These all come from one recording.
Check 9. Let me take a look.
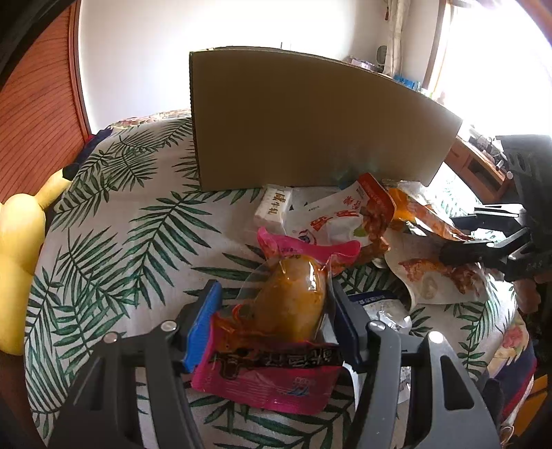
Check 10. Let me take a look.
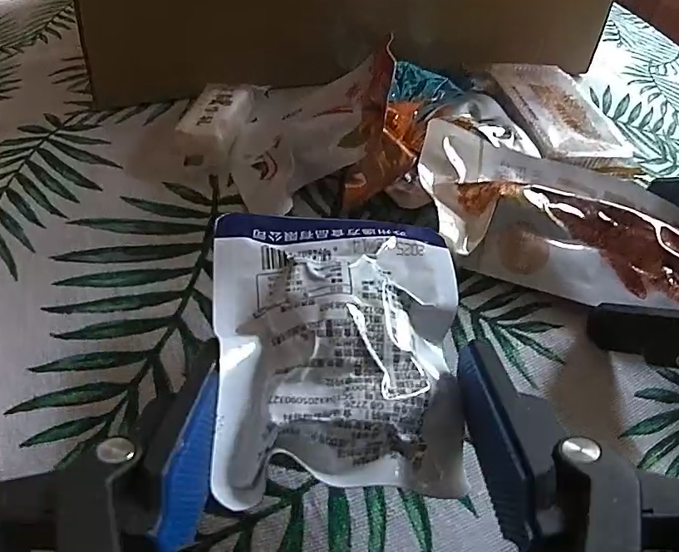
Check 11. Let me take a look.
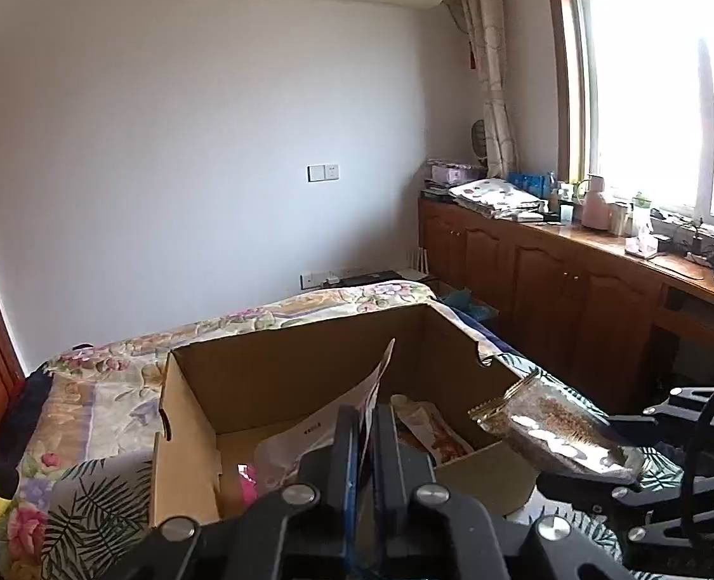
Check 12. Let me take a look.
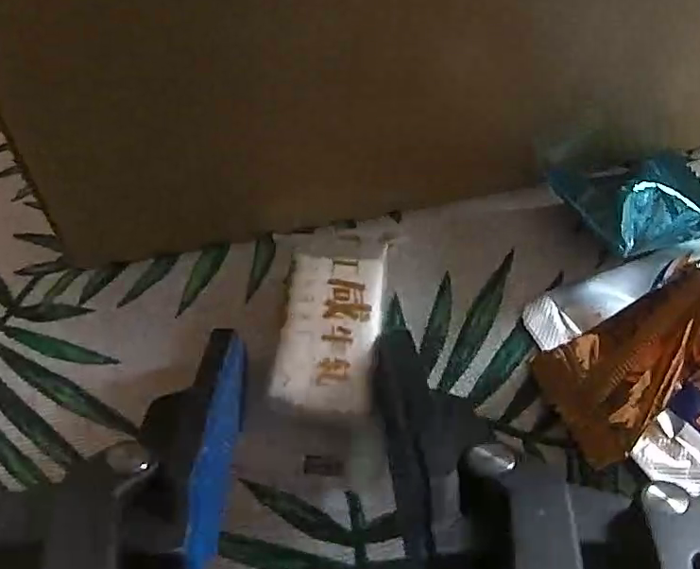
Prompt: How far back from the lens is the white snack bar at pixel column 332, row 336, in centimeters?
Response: The depth is 12.0 cm.

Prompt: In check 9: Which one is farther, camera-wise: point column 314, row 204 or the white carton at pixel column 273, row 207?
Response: Point column 314, row 204 is deeper.

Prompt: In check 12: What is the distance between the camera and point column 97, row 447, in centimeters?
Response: I'd say 11.7 cm.

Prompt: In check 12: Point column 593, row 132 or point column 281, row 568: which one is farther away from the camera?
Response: Probably point column 593, row 132.

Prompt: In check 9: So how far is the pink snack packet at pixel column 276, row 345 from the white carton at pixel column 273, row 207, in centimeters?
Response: Roughly 10.0 cm.

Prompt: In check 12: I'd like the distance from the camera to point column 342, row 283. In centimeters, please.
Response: I'd estimate 12.7 cm.

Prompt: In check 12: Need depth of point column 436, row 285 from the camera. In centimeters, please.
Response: Estimated at 14.6 cm.

